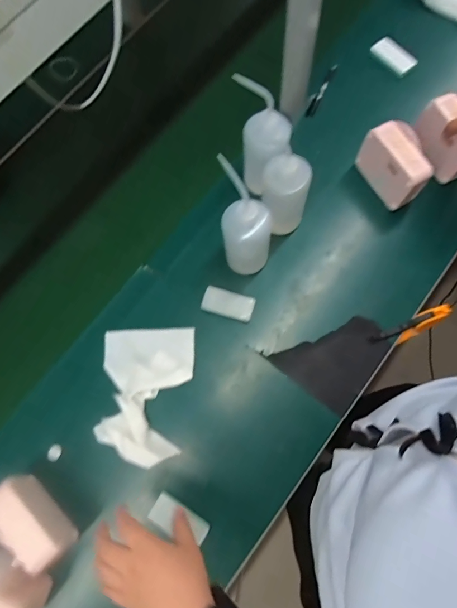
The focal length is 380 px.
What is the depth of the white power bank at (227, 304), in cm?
66.9
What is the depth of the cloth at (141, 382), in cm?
63.2
